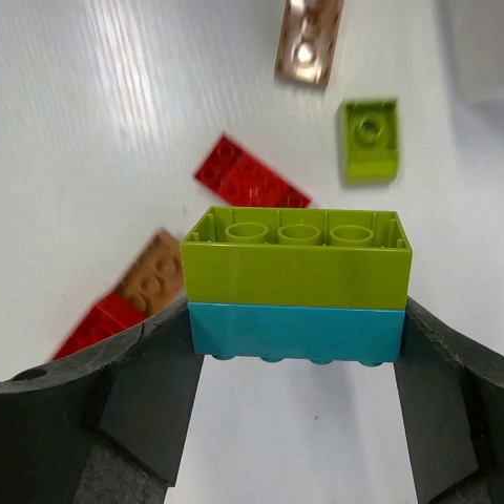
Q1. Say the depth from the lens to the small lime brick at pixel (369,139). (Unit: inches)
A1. 9.3 inches, roughly.

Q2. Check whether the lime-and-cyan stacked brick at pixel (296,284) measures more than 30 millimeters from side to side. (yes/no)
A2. Yes.

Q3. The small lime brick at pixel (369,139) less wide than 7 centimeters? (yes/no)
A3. Yes.

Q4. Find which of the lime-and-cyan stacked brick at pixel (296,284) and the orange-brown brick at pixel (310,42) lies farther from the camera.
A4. Probably the orange-brown brick.

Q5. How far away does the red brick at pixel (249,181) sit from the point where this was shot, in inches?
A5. Roughly 9.2 inches.

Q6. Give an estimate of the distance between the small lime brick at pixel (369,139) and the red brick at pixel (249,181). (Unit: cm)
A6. It's about 7.2 centimeters.

